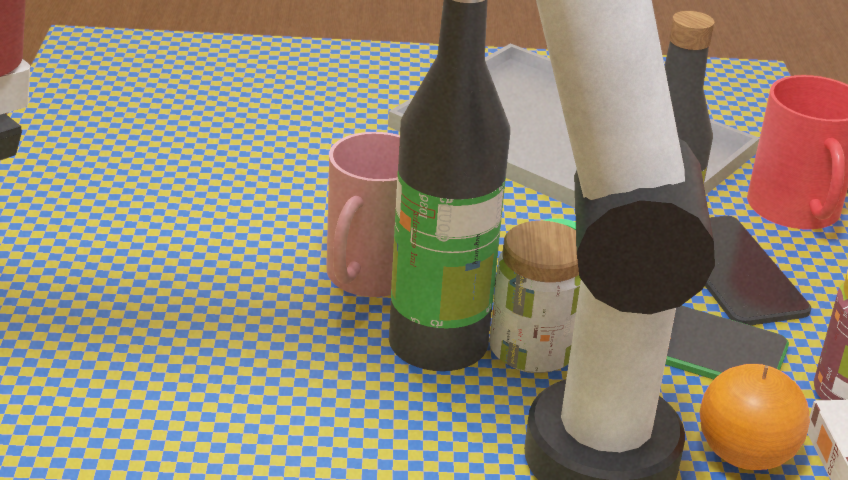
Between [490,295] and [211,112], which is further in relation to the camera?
[211,112]

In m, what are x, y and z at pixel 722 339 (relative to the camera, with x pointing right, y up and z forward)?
(0.228, -0.076, 1.083)

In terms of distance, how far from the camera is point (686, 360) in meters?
1.058

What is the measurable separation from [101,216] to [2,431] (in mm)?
272

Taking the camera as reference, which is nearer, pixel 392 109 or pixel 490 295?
pixel 490 295

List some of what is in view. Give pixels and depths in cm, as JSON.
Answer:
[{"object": "mug", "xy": [802, 153], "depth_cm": 119.7}, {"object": "jar", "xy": [536, 297], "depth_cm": 100.3}]

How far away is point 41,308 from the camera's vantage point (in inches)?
42.50

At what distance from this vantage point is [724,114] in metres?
1.405

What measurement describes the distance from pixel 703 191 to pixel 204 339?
0.404 metres

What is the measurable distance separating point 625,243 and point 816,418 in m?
0.262

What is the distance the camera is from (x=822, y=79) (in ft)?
4.076

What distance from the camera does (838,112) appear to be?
1.248 meters

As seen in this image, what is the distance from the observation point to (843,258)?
1.201 m

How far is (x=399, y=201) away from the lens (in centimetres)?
99.1

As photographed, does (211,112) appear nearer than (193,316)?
No

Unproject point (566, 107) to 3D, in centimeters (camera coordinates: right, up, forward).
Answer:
(8.2, 7.6, 81.1)

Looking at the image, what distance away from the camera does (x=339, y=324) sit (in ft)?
3.557

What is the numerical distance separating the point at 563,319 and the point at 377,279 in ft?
0.543
